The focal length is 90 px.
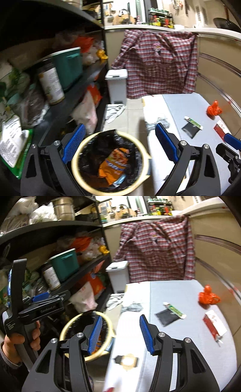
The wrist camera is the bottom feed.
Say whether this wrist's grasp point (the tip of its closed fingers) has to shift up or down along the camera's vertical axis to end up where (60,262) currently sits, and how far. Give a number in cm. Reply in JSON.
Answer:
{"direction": "up", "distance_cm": 21.5}

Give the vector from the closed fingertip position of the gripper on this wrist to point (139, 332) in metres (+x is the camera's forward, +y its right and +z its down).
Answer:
(0.172, 0.066, 0.094)

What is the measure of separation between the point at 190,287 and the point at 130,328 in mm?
420

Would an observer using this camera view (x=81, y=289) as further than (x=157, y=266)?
No

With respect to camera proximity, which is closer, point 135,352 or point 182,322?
point 135,352

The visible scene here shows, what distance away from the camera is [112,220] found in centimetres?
118.9

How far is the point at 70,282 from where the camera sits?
1.543 ft

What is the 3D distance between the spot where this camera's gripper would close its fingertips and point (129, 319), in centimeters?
24.1

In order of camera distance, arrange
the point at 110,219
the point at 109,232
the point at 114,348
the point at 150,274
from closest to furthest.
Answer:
the point at 114,348 → the point at 109,232 → the point at 150,274 → the point at 110,219

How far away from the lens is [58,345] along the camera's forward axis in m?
0.059

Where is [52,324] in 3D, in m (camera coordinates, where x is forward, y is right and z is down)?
(0.457, -0.433, 0.188)

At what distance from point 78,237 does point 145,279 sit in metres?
0.864

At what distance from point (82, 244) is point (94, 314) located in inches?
22.12

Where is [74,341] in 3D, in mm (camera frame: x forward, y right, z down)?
(66, -40, 40)

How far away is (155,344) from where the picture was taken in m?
0.067

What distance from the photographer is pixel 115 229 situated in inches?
32.77

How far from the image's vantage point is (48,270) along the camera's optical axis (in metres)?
0.344

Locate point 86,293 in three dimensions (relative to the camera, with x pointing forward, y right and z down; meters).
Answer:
(0.681, -0.258, -0.013)

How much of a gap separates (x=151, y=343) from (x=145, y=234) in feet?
3.347

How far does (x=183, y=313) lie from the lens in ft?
1.025

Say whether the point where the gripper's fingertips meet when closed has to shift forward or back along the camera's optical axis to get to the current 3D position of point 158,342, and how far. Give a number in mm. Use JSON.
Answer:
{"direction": "back", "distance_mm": 60}

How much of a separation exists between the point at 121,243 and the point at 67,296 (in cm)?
90.7

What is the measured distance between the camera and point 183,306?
341 mm

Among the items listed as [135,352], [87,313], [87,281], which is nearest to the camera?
[135,352]

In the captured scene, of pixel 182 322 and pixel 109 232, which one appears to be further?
pixel 109 232

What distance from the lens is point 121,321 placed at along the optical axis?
1.211 ft

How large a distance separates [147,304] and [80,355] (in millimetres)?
384
